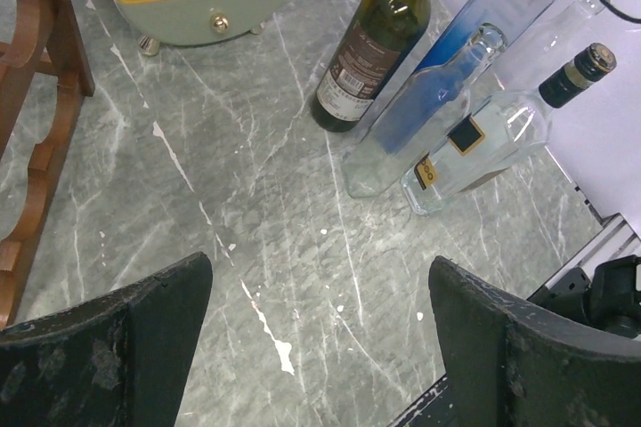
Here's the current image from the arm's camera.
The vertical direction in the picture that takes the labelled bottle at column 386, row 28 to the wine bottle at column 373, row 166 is down.
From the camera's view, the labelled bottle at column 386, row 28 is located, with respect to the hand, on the right.
